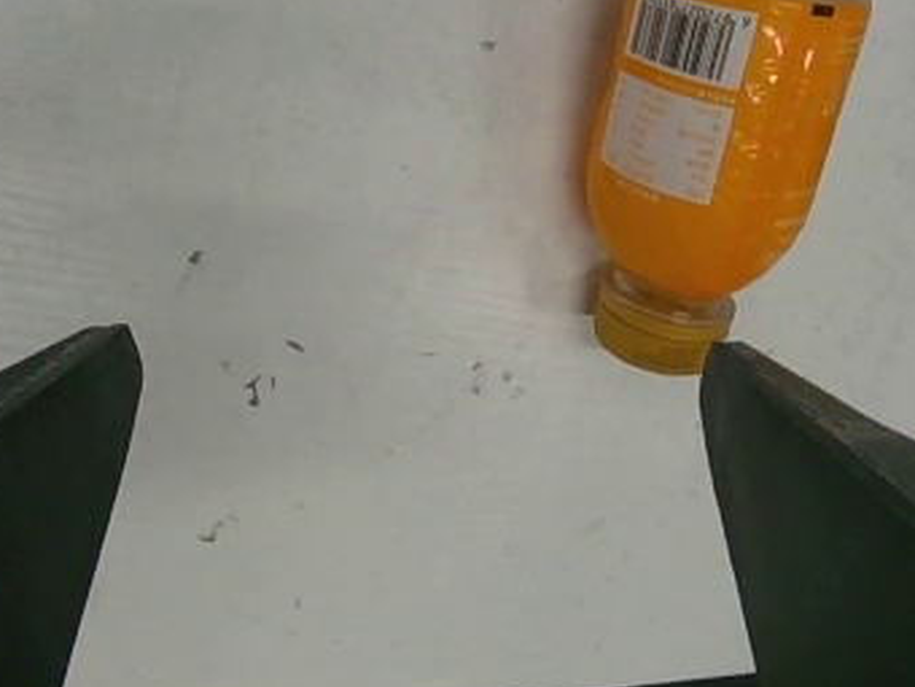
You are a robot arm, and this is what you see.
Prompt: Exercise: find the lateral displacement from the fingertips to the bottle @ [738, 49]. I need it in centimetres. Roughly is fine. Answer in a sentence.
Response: In the left-right direction, the bottle @ [738, 49] is displaced from the claw by 7 centimetres to the right.

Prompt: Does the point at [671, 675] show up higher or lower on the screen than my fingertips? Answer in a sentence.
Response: The point at [671, 675] is lower in the picture.

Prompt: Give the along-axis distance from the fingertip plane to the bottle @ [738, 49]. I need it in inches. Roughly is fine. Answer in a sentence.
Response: To be level with the bottle @ [738, 49], the gripper must still advance 5 inches.

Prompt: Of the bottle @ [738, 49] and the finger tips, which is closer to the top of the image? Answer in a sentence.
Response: The bottle @ [738, 49] is closer to the top edge than the finger tips.

